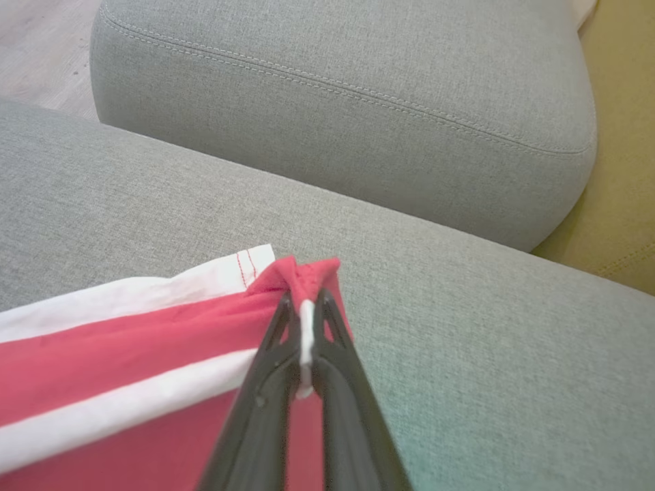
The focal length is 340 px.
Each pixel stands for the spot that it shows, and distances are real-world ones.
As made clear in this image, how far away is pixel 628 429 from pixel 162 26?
0.45m

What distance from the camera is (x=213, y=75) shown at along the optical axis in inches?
12.58

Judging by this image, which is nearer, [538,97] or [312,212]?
[312,212]

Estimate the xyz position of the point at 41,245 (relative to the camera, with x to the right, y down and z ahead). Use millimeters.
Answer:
(-140, 0, 153)

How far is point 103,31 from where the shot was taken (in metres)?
0.33

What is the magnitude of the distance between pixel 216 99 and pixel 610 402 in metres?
0.37

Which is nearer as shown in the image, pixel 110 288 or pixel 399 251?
pixel 110 288

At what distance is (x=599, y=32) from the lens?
479mm

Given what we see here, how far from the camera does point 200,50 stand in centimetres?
31.4

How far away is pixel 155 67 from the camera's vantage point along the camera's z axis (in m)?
0.32

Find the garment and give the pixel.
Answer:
(70, 382)

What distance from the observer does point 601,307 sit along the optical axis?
20.7 cm

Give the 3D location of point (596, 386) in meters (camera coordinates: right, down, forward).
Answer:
(0.137, 0.072, 0.172)

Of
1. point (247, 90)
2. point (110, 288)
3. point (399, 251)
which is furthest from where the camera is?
point (247, 90)

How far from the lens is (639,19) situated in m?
0.41

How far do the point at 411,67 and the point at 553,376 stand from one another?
10.92 inches

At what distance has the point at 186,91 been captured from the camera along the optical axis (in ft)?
1.08

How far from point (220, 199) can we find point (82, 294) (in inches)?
3.37
